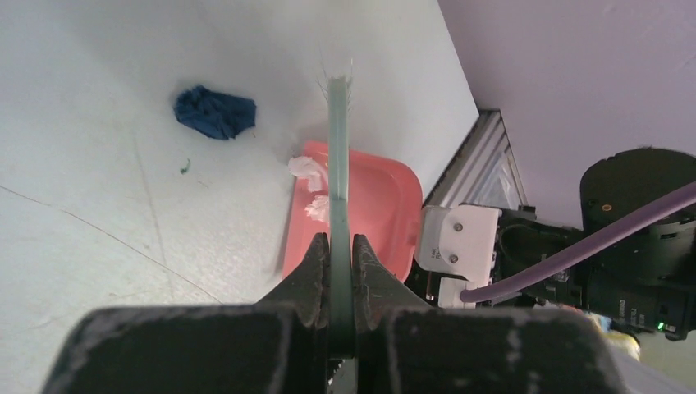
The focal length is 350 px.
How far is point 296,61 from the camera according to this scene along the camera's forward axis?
0.320 metres

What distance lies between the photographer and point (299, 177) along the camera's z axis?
33.7cm

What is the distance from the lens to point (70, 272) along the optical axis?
0.755 ft

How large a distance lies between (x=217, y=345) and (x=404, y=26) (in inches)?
17.19

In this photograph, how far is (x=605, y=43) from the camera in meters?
0.416

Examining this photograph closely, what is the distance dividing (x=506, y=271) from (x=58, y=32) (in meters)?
0.337

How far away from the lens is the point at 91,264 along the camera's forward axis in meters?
0.237

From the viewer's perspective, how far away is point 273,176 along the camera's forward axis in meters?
0.321

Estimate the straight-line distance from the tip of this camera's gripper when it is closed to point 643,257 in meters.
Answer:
0.161

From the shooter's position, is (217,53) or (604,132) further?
(604,132)

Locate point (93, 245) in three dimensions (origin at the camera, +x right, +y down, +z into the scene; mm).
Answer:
(-173, 32, 237)

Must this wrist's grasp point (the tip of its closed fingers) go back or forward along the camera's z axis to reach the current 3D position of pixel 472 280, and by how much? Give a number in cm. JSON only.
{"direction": "forward", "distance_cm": 6.6}

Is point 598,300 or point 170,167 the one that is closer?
point 598,300

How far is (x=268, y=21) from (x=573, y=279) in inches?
12.10

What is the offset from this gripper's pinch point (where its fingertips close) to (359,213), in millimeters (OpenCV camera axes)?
(12, -2, 228)

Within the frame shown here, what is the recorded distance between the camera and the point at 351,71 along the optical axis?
0.364m

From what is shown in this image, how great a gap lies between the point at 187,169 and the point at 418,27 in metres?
0.317

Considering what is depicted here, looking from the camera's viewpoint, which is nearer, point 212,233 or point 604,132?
point 212,233

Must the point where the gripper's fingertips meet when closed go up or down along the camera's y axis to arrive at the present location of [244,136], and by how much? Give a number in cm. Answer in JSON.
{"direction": "up", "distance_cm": 7.0}

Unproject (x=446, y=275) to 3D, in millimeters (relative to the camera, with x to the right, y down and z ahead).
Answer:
(60, 48, 219)

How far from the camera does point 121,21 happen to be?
22.9 cm

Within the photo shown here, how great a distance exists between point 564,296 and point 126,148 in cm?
32.2

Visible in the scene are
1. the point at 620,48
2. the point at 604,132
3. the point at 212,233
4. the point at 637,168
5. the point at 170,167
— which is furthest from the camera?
the point at 604,132

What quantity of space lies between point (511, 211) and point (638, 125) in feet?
1.136

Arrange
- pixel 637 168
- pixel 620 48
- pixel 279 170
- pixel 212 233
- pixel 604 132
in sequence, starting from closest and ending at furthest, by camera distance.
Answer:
pixel 637 168 < pixel 212 233 < pixel 279 170 < pixel 620 48 < pixel 604 132

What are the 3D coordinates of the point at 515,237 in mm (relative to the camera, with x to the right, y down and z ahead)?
(124, 29, 263)

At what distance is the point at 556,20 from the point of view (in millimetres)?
428
